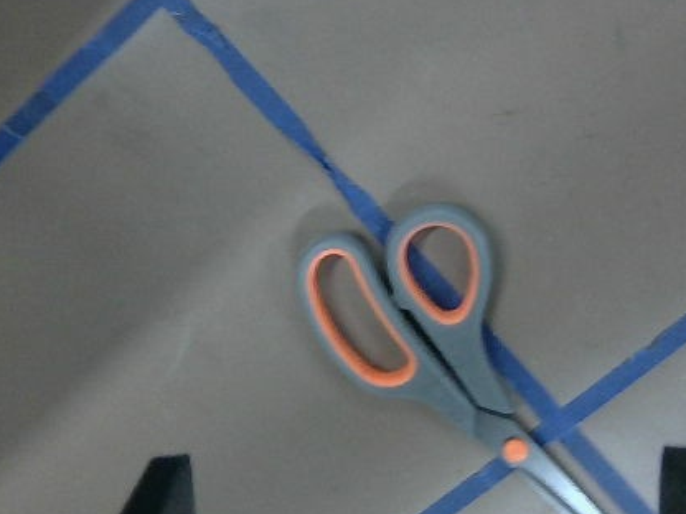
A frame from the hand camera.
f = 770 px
- how far forward must the claw go to be level with the scissors
Report lengths in metres.
- 0.150 metres.
- Is the gripper lined up with the scissors to within 0.016 metres?
- No.
